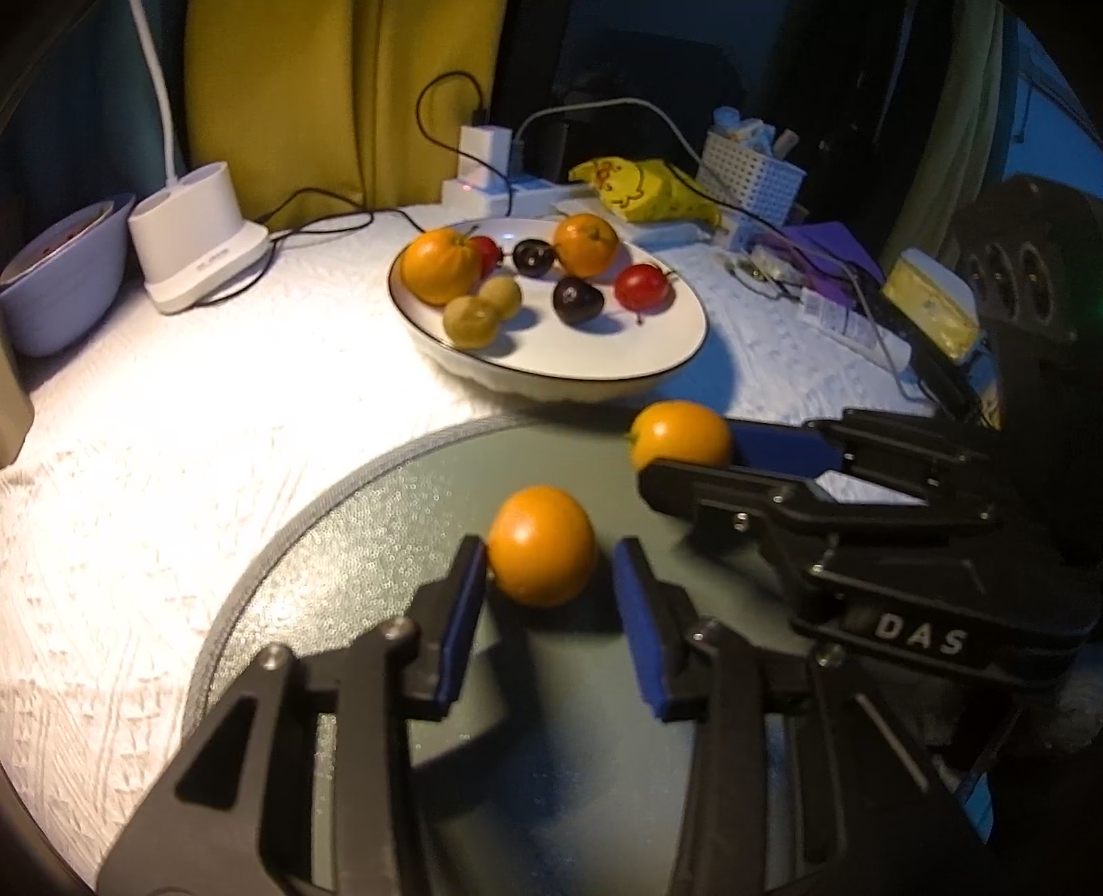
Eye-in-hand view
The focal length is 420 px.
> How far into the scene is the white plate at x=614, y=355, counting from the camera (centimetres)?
About 22.0 cm from the camera.
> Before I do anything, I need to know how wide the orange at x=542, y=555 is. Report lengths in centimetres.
I'd put it at 3.0 cm.
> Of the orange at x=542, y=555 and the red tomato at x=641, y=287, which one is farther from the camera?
The red tomato is further.
